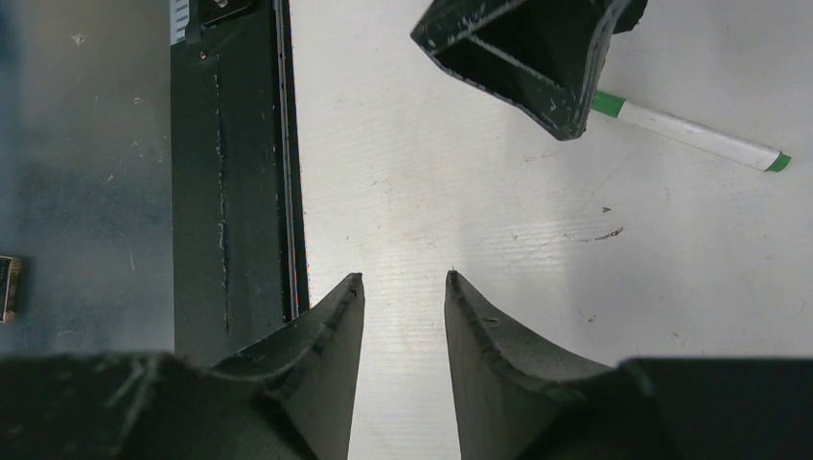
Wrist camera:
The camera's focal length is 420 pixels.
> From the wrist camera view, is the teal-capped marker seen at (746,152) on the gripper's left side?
No
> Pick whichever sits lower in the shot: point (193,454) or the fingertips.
Point (193,454)
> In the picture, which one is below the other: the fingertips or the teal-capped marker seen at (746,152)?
The fingertips
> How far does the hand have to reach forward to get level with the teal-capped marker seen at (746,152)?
About 10.9 centimeters
